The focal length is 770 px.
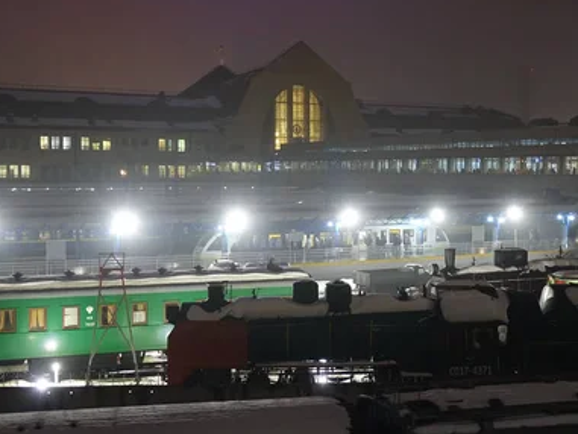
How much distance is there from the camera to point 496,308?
13.6 metres

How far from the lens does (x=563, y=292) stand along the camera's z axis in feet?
47.6

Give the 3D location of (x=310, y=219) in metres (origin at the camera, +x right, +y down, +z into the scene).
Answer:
(1.14, 0.12, 41.25)

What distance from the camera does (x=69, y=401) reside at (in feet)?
35.4

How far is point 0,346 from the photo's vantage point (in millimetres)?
19307

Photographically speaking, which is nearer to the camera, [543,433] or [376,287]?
[543,433]

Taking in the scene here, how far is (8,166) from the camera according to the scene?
63747 millimetres

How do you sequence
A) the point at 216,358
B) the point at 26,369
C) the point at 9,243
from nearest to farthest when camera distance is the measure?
1. the point at 216,358
2. the point at 26,369
3. the point at 9,243

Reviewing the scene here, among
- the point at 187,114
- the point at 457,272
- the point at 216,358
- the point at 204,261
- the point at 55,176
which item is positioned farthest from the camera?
the point at 187,114

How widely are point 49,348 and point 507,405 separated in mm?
14409

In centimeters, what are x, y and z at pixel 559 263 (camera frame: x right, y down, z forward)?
(866, 149, 2432)

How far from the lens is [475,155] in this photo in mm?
63163

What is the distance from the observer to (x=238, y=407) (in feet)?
26.4

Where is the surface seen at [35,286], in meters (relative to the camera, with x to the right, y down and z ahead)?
(-6.32, 1.73, 19.94)

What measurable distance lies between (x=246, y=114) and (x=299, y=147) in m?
6.31

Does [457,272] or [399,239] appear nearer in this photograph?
[457,272]

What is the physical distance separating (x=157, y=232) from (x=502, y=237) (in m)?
19.4

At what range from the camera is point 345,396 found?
11.0 meters

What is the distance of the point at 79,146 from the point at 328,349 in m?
56.6

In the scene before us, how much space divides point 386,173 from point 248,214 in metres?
34.4

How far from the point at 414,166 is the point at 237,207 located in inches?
1381

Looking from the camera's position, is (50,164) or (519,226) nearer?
(519,226)

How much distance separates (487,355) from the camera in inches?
531
